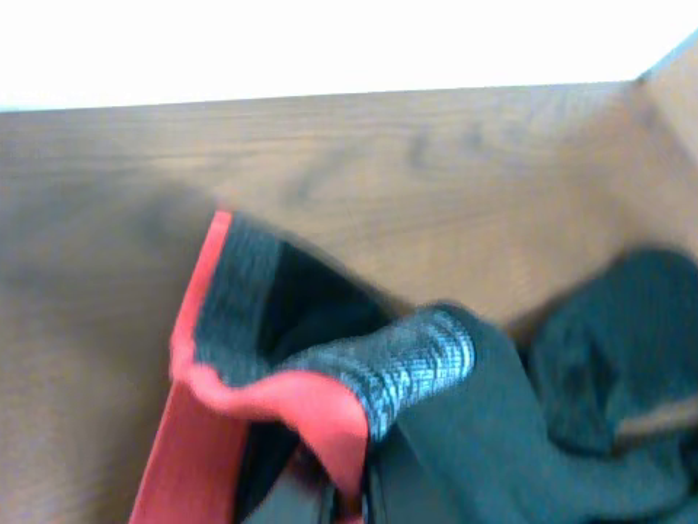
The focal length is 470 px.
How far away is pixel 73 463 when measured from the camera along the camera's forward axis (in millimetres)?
226

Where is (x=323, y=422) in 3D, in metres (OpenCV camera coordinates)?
(-0.004, 0.028, 0.082)

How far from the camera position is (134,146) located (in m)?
0.314

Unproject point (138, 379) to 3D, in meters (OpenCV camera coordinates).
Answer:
(-0.114, 0.064, 0.255)

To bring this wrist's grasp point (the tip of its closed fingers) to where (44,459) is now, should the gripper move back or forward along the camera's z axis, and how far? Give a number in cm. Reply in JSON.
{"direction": "forward", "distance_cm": 12.7}

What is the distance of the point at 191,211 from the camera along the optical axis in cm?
31.2

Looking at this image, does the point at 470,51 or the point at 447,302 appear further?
the point at 470,51

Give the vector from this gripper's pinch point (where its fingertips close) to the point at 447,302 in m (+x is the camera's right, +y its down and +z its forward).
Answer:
(0.079, -0.002, 0.282)

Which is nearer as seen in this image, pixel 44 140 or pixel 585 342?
pixel 44 140

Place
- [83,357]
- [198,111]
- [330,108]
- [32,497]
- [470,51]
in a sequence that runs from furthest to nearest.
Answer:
1. [470,51]
2. [330,108]
3. [198,111]
4. [83,357]
5. [32,497]

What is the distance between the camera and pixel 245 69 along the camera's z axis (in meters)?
0.353

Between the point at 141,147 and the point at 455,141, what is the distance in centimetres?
29.6

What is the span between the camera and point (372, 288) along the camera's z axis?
350 mm

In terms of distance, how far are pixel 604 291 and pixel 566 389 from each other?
12.8 centimetres

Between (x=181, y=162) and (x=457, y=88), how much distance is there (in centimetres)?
32.9

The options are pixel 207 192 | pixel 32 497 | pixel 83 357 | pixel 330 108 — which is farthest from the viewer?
pixel 330 108

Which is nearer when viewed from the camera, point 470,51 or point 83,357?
point 83,357

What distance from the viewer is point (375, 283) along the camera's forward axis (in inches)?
13.95

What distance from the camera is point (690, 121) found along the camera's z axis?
28.22 inches

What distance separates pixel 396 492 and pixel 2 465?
23.4 cm

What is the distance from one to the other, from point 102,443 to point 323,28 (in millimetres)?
311

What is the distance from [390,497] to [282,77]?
0.372m

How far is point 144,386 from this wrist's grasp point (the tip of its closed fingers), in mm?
197

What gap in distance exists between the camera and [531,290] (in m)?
0.429

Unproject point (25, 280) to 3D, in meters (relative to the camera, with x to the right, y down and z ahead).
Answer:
(-0.174, 0.010, 0.251)

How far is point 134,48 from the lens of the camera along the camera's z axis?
29.7 cm

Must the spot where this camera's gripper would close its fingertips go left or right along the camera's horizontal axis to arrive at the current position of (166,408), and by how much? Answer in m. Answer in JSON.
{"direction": "left", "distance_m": 0.090}
